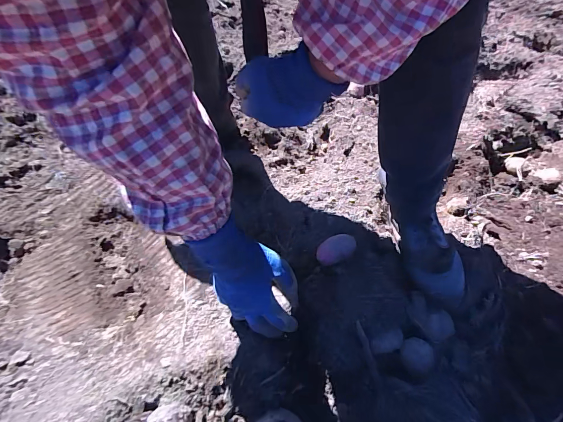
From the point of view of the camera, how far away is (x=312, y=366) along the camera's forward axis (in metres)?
0.467

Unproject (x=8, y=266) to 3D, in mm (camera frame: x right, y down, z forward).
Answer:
(-482, 98, 659)

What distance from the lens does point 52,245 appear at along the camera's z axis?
677mm

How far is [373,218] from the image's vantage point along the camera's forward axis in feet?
2.018

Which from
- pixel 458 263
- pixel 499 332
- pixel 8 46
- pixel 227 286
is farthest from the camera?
pixel 458 263

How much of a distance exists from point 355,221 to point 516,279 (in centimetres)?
30.2

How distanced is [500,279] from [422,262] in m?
0.141

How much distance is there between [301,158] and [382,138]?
360mm

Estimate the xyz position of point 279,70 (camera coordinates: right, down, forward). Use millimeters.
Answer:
(0, -144, 333)

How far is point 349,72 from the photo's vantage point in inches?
11.38

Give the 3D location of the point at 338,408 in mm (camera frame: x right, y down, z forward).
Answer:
(80, 269, 444)

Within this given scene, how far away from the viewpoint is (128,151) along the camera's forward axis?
0.272 meters

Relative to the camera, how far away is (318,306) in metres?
0.479

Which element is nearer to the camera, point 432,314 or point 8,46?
point 8,46

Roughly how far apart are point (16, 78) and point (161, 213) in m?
0.143

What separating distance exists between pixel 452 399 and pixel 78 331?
1.769ft

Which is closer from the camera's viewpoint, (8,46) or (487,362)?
(8,46)

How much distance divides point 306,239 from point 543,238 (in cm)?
47.2

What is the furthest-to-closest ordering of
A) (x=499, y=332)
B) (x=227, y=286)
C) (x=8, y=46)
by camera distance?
1. (x=499, y=332)
2. (x=227, y=286)
3. (x=8, y=46)

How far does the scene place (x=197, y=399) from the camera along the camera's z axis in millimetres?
443

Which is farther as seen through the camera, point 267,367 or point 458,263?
point 458,263

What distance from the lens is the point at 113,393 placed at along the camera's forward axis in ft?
1.441

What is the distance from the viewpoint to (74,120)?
27.2 centimetres
